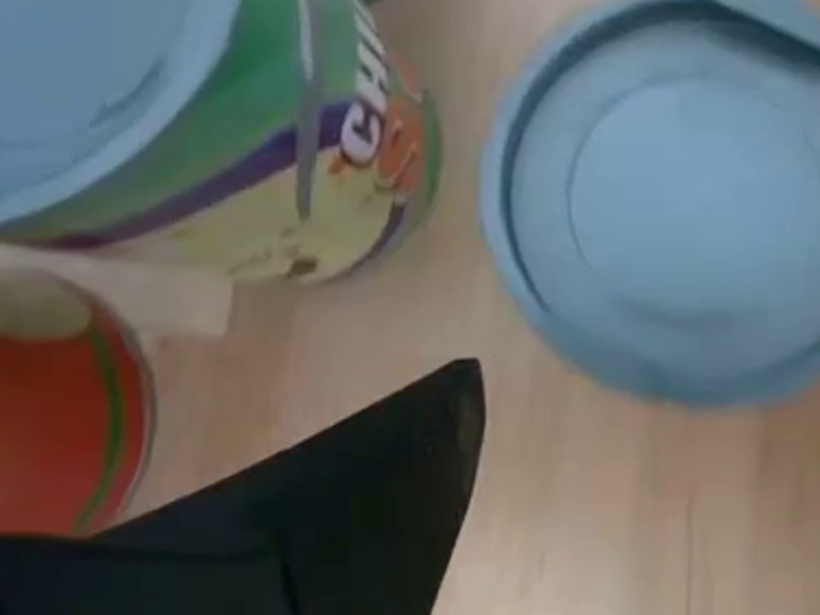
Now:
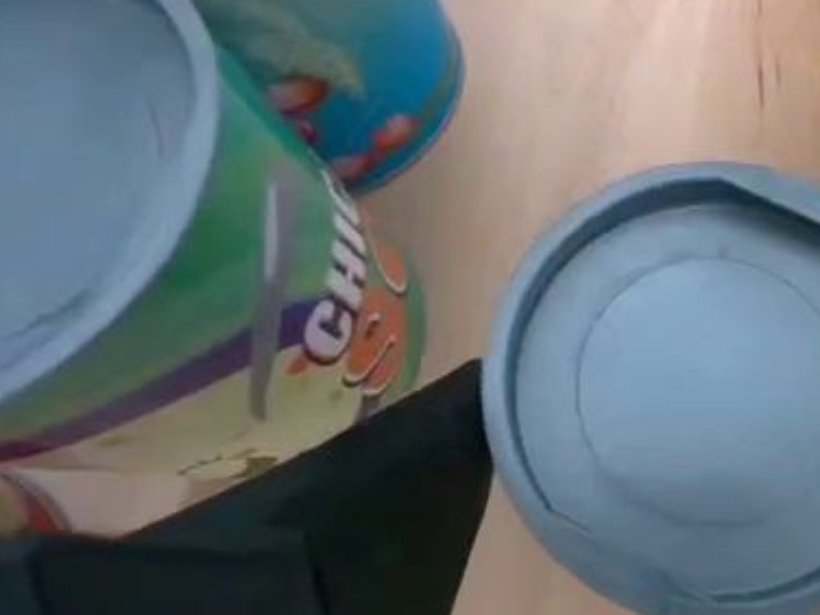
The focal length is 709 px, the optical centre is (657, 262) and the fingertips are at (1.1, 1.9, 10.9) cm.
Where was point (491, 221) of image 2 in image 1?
[502, 29]
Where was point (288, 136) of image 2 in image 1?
out of view
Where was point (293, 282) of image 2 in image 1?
[328, 83]
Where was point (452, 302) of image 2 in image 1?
[464, 114]
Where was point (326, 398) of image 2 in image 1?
[360, 202]
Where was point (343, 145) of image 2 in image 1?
out of view
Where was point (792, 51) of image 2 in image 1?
out of view
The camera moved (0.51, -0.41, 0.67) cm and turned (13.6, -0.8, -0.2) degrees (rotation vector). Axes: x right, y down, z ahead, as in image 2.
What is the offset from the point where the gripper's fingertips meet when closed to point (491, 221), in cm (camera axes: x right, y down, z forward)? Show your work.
Same point in image 1: (502, 29)
Lens distortion: small
Without the rotation = (502, 29) rotated by (-13.6, 0.8, 0.2) degrees = (520, 205)
Parallax in x = 520 - 491 = 29 px
Pixels from centre = 520 - 657 = -137 px
Depth = (focal length × move right - pixels from centre × move ahead) / parallax = (709 × 0.51 - (-137) × 0.67) / 29 = (361.59 - (-91.79)) / 29 = 453.38 / 29 = 15.6 cm
Right of the camera = (x - centre x) × depth / focal length = (491 - 657) × 15.6 / 709 = -3.7 cm
Down from the camera = (y - centre y) × depth / focal length = (221 - 262) × 15.6 / 709 = -0.9 cm
Offset = (right, down, depth) - fingertips = (-3.7, -0.9, 15.6) - (1.1, 1.9, 10.9) = (-4.8, -2.8, 4.7) cm
Is that point where the fingertips would close? no
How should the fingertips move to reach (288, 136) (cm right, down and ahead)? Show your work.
Same point in image 1: out of view, so can't triangulate
Estimated depth ≈ 10.6 cm
Right of the camera = (x - centre x) × depth / focal length = (288 - 657) × 10.6 / 709 = -5.5 cm
Down from the camera = (y - centre y) × depth / focal length = (136 - 262) × 10.6 / 709 = -1.9 cm
Offset = (right, down, depth) - fingertips = (-5.5, -1.9, 10.6) - (1.1, 1.9, 10.9) = (-6.6, -3.8, -0.3) cm
Is that point where the fingertips would close? no
